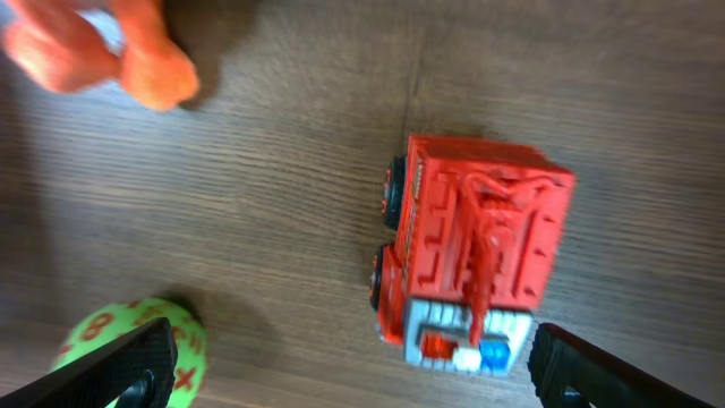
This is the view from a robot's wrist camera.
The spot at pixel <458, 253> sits 0.116 metres from the camera.
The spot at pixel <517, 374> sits 0.206 metres from the camera.
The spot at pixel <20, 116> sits 0.182 metres from the camera.
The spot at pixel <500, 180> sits 0.106 metres from the camera.
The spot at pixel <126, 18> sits 0.132 metres from the camera.
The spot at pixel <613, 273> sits 0.185 metres from the camera.
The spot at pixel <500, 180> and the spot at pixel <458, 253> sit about 0.026 metres from each other.
